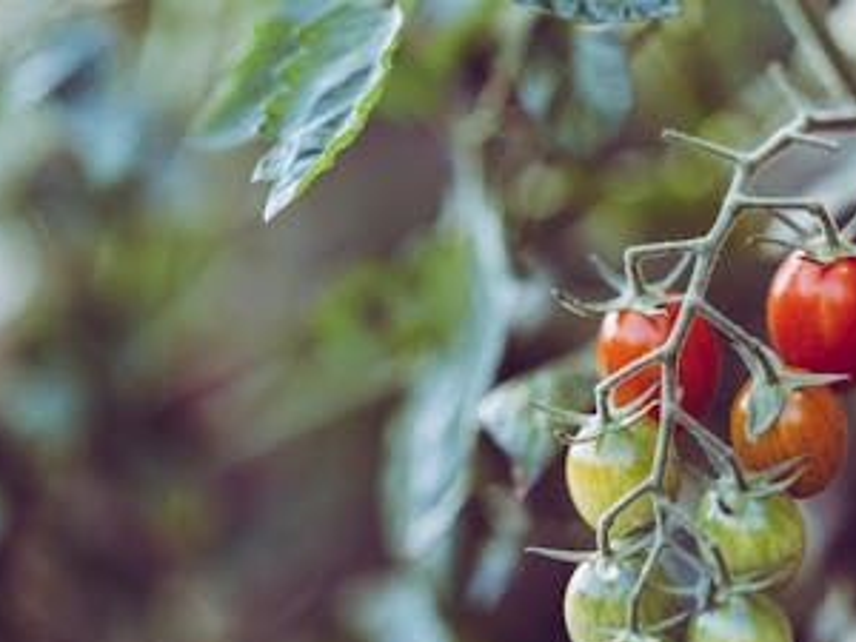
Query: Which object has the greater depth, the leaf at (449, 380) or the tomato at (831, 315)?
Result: the leaf
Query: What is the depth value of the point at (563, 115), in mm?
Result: roughly 822 millimeters
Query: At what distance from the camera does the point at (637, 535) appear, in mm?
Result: roughly 661 millimeters
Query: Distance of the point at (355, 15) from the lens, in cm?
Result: roughly 71.0 centimeters
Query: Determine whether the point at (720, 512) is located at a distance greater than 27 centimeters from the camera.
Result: yes
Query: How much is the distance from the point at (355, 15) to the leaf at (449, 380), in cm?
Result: roughly 17.1 centimeters
